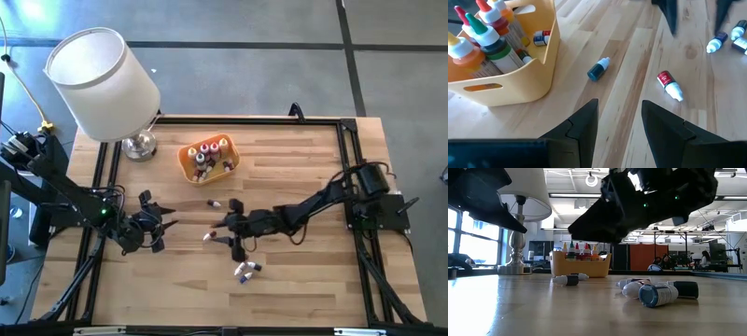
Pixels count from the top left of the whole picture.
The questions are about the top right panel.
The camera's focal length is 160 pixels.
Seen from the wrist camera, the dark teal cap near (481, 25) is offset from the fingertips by 17.6 cm to the left.
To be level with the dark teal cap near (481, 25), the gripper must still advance 12.4 cm.
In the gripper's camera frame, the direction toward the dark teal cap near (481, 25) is up.
